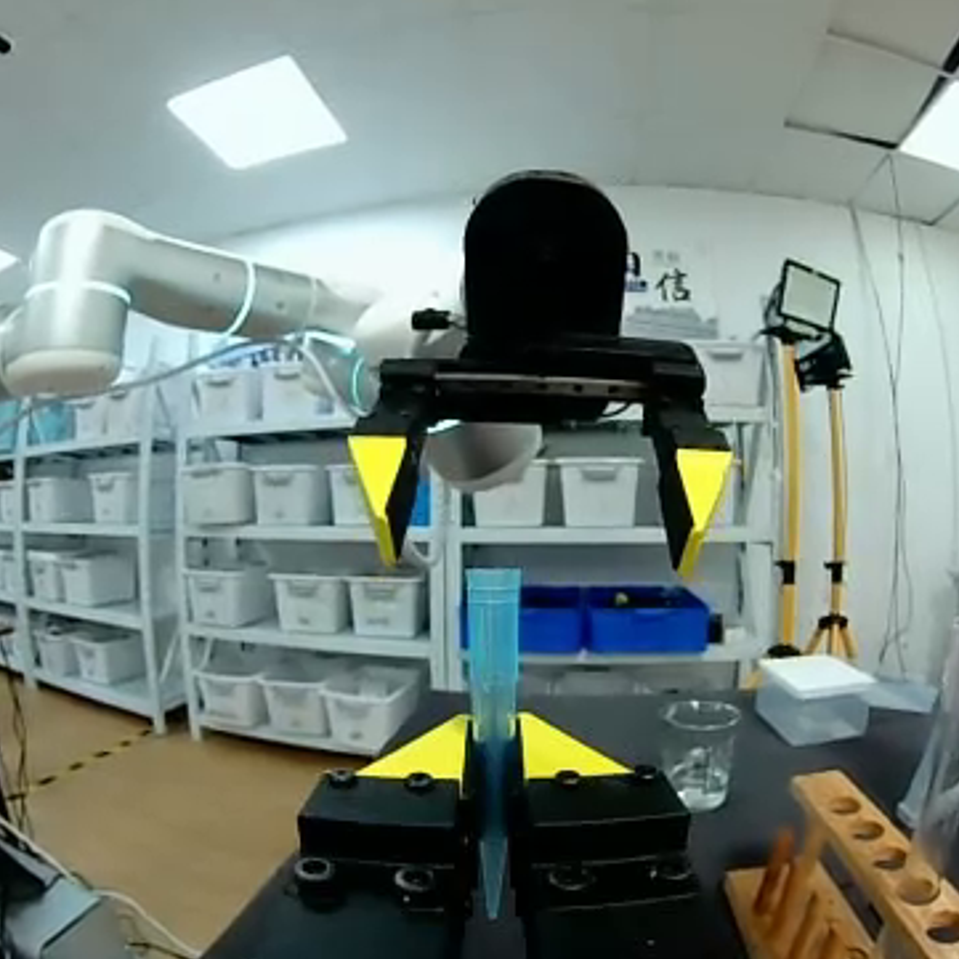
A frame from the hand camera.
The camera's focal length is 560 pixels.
How much distance separates the camera from the white box near (601, 487)? (in m)
1.9
Tell me if the white box near (601, 487) would slide into a 0.2 m opening without touching the sides. Yes or no?
no
